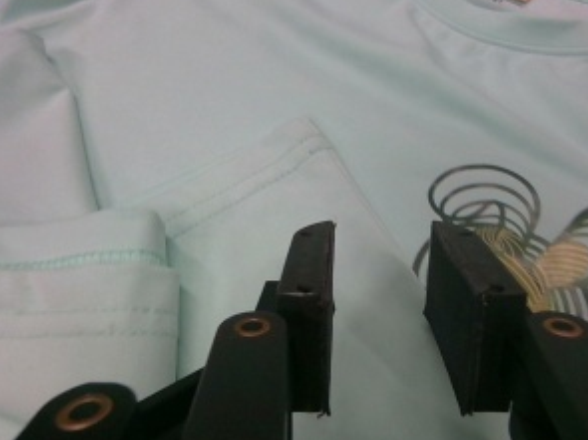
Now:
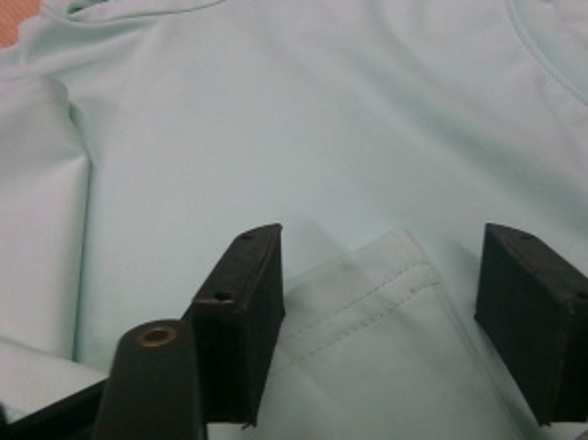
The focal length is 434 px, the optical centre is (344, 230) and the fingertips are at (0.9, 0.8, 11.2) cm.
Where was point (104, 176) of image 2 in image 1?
[85, 104]
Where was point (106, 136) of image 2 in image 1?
[80, 73]
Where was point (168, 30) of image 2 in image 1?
out of view
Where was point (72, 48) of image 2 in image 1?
[40, 13]
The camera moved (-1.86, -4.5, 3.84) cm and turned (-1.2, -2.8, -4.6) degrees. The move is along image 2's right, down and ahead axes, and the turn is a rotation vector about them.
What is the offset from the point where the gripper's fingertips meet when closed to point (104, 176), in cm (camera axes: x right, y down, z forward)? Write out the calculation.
Same point in image 1: (85, 104)
Lens distortion: small
With the camera's turn undone = (85, 104) rotated by (1.2, 2.8, 4.6) degrees = (122, 78)
Parallax in y = 78 - 176 = -98 px
Pixels from centre = 78 - 230 = -152 px
Depth = (focal length * move down - pixels from centre * move ahead) / parallax = (434 * (-4.5) - (-152) * 3.84) / (-98) = (-1953 - (-583.68)) / (-98) = -1369.32 / (-98) = 14.0 cm
Right of the camera = (x - centre x) * depth / focal length = (104 - 344) * 14.0 / 434 = -7.7 cm
Down from the camera = (y - centre y) * depth / focal length = (176 - 230) * 14.0 / 434 = -1.7 cm
From the fingertips = (right, down, depth) - fingertips = (-7.7, -1.7, 14.0) - (0.9, 0.8, 11.2) = (-8.6, -2.5, 2.8) cm
Would the fingertips close on that exact spot? no
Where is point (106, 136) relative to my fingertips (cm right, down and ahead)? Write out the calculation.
Same point in image 1: (80, 73)
Lens distortion: small
With the camera's turn undone = (80, 73) rotated by (1.2, 2.8, 4.6) degrees = (120, 48)
Parallax in y = 48 - 136 = -88 px
Pixels from centre = 48 - 230 = -182 px
Depth = (focal length * move down - pixels from centre * move ahead) / parallax = (434 * (-4.5) - (-182) * 3.84) / (-88) = (-1953 - (-698.88)) / (-88) = -1254.12 / (-88) = 14.3 cm
Right of the camera = (x - centre x) * depth / focal length = (106 - 344) * 14.3 / 434 = -7.8 cm
Down from the camera = (y - centre y) * depth / focal length = (136 - 230) * 14.3 / 434 = -3.1 cm
From the fingertips = (right, down, depth) - fingertips = (-7.8, -3.1, 14.3) - (0.9, 0.8, 11.2) = (-8.7, -3.9, 3.1) cm
Would the fingertips close on that exact spot? no
